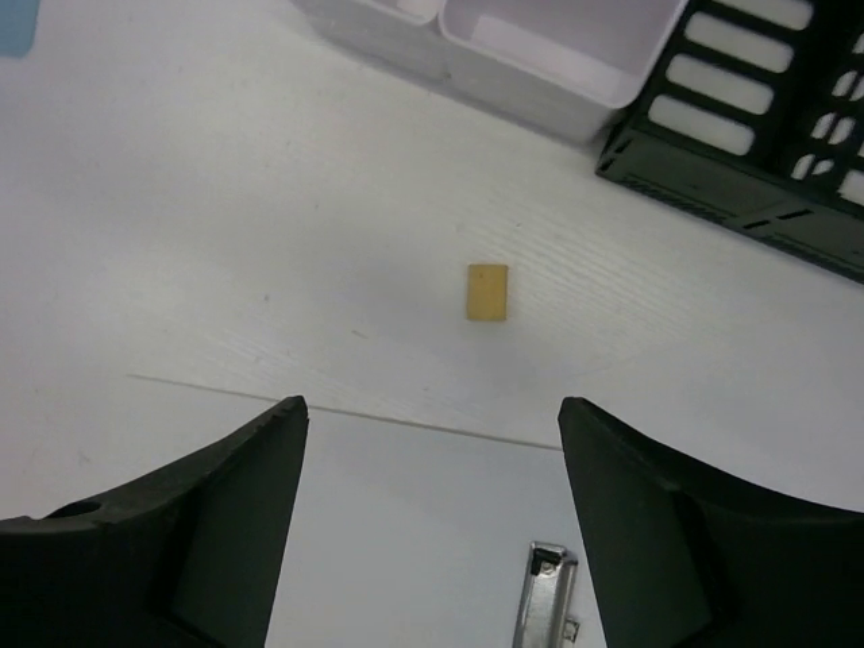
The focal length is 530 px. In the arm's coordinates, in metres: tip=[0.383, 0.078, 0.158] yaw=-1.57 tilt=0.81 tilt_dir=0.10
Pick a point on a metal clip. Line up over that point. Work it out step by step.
Metal clip: pixel (544, 627)
Where the gripper would land: (465, 355)
Gap right in the picture ≈ 0.047 m
Gap up in the picture ≈ -0.167 m
Picture right, in the arm's axes = (cos(yaw), sin(yaw)) = (cos(-1.57), sin(-1.57)) = (0.001, -1.000)
Picture up, in the arm's axes = (-sin(yaw), cos(yaw)) = (1.000, 0.001)
Move = gap right · picture right + gap up · picture up = 0.047 · (0.001, -1.000) + (-0.167) · (1.000, 0.001) = (-0.167, -0.047) m
Goal = tip + move = (0.383, 0.078) + (-0.167, -0.047) = (0.216, 0.031) m
Distance to move = √((-0.167)² + (-0.047)²) = 0.173 m
Already lined up (within 0.02 m)? 0.173 ≥ 0.02, so no
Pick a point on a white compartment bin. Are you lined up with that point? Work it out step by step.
White compartment bin: pixel (559, 64)
Where the gripper would land: (465, 355)
Gap right in the picture ≈ 0.054 m
Gap up in the picture ≈ 0.165 m
Picture right, in the arm's axes = (cos(yaw), sin(yaw)) = (cos(-1.57), sin(-1.57)) = (0.001, -1.000)
Picture up, in the arm's axes = (-sin(yaw), cos(yaw)) = (1.000, 0.001)
Move = gap right · picture right + gap up · picture up = 0.054 · (0.001, -1.000) + 0.165 · (1.000, 0.001) = (0.165, -0.054) m
Goal = tip + move = (0.383, 0.078) + (0.165, -0.054) = (0.548, 0.024) m
Distance to move = √(0.165² + (-0.054)²) = 0.174 m
Lined up (within 0.02 m)? 0.174 ≥ 0.02, so no
